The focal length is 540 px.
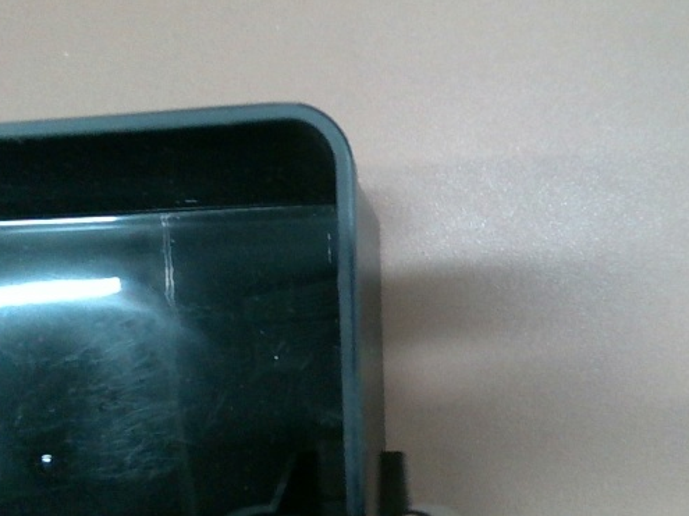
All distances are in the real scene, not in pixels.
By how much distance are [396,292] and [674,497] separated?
0.130 m

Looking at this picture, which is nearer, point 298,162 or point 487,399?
point 298,162

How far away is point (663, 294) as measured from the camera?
0.190 meters

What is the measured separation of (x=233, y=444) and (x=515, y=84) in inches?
6.80

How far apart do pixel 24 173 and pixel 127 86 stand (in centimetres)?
9.8

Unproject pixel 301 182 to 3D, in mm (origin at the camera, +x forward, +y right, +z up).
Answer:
(164, -13, 22)

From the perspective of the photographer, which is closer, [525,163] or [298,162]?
[298,162]

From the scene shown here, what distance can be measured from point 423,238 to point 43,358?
0.514 ft

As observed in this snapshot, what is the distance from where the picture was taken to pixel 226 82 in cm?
22.4

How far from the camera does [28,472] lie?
0.716 ft

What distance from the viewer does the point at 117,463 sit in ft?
0.696

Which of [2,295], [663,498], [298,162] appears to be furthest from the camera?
[2,295]

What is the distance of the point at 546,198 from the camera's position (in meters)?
0.198

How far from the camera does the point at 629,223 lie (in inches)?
7.56

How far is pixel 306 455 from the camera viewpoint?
15.5cm

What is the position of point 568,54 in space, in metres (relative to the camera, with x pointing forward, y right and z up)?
(0.196, 0.083, 0.075)

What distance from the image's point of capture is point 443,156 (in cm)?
20.6

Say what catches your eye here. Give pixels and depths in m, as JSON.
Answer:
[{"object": "tray", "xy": [144, 367], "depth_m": 0.211}]
